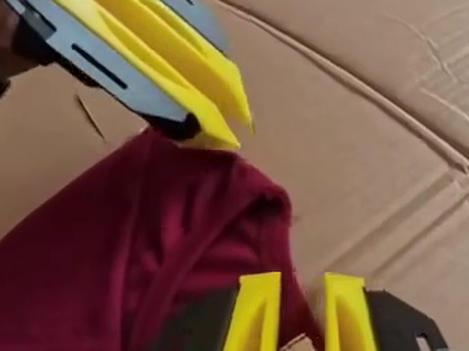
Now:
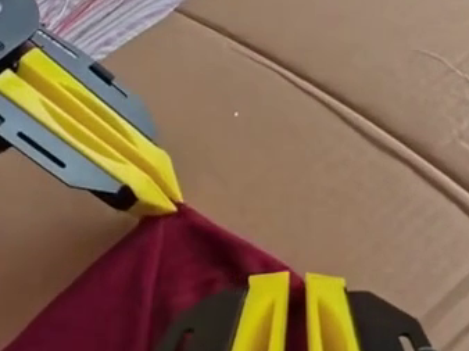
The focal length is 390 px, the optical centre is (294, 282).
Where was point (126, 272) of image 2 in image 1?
[113, 180]
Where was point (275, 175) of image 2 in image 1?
[255, 106]
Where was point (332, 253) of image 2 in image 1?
[308, 167]
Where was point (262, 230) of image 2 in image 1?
[243, 149]
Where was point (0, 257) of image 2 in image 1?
out of view
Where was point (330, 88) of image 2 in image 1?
[307, 40]
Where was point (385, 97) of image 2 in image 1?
[355, 51]
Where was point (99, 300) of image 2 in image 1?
[84, 204]
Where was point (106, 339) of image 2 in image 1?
[89, 238]
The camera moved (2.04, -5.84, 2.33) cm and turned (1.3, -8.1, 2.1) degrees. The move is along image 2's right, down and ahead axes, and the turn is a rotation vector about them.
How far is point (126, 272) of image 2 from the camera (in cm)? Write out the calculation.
Match in image 1: (113, 180)
Lens distortion: too large to triangulate
Estimated depth ≈ 26.2 cm
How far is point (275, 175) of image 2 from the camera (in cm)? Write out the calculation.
Match in image 1: (255, 106)
Lens distortion: too large to triangulate
Estimated depth ≈ 28.9 cm
